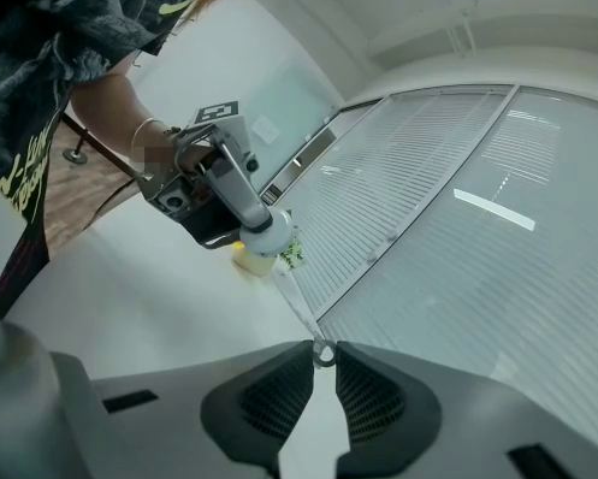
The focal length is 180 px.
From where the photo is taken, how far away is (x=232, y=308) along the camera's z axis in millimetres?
341

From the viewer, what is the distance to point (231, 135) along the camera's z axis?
7.96 inches

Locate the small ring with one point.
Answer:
(323, 355)

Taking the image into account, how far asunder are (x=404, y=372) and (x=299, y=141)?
8.042 feet

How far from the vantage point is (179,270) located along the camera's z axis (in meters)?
0.32

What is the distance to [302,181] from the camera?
1.36 metres

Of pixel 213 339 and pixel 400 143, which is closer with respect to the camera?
pixel 213 339

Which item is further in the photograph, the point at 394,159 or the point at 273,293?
the point at 394,159

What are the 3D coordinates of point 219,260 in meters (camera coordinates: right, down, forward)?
(-0.203, 0.051, 0.449)

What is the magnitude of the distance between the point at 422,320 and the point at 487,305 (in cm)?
16.1

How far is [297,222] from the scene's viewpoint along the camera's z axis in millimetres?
1051

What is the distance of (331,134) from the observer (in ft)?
7.02

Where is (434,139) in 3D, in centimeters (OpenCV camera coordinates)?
(60.2, -48.3, 64.2)

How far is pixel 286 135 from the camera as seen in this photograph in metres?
2.09

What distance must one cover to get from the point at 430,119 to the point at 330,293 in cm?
104.5

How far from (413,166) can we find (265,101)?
2.00m

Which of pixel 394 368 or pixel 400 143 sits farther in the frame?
pixel 400 143

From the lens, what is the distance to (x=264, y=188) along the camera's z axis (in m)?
2.29
